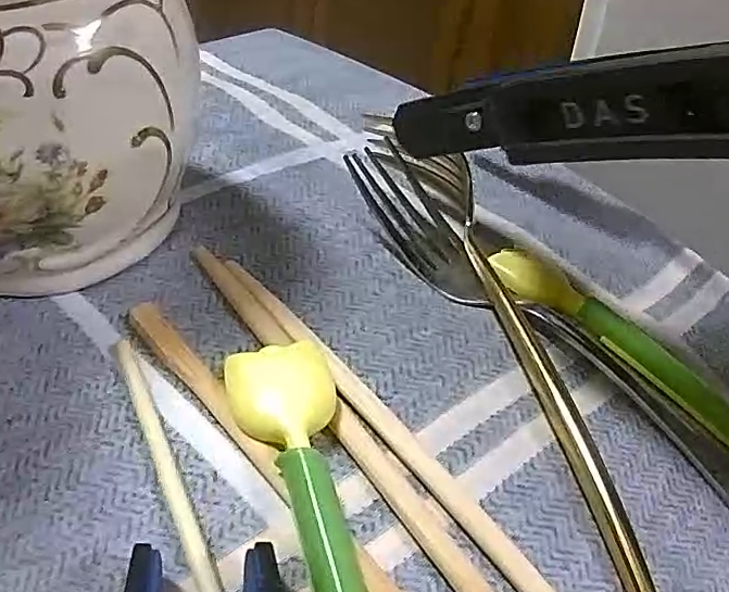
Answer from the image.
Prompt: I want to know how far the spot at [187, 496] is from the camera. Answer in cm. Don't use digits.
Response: Thirteen centimetres

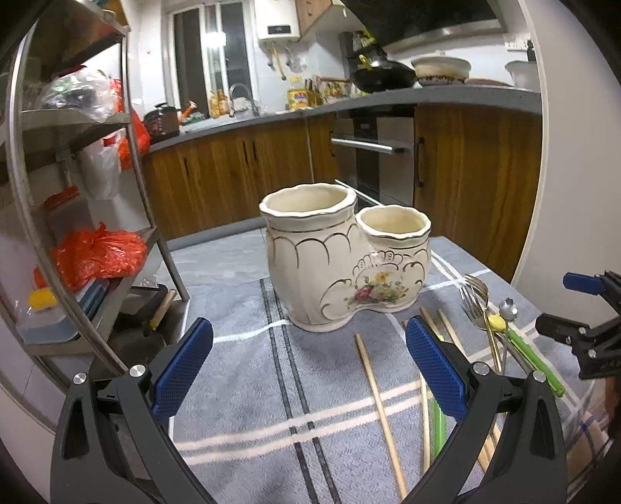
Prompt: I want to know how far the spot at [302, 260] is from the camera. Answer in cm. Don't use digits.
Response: Nineteen centimetres

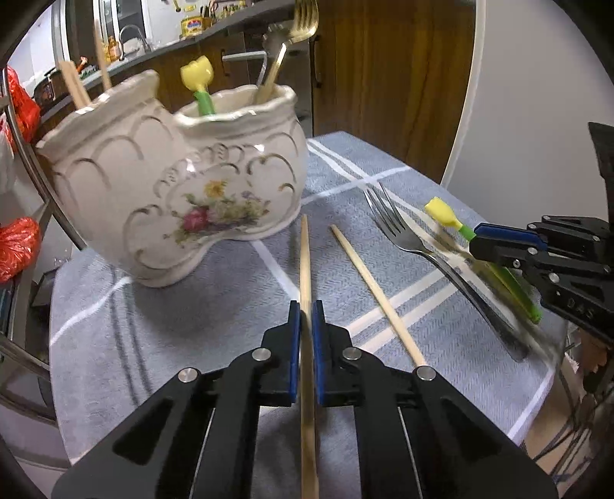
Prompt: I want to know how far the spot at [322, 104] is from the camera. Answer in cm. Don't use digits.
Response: Fifty-two centimetres

